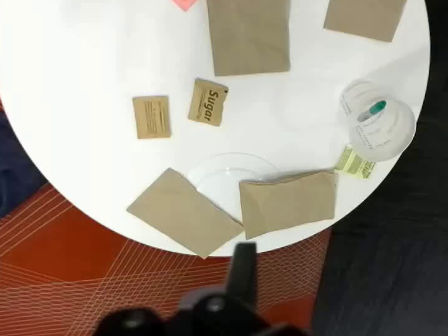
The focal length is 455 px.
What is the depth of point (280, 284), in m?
1.274
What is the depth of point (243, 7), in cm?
59.0
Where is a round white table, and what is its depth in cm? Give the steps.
Position in the image: (90, 76)
Edges: (10, 120), (417, 120)
Apparent size = 417 − 10 = 407 px
True size ≈ 56.6 cm
Depth = focal length × true size / apparent size = 455 × 56.6 / 407 = 63.3 cm
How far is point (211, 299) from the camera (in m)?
0.115
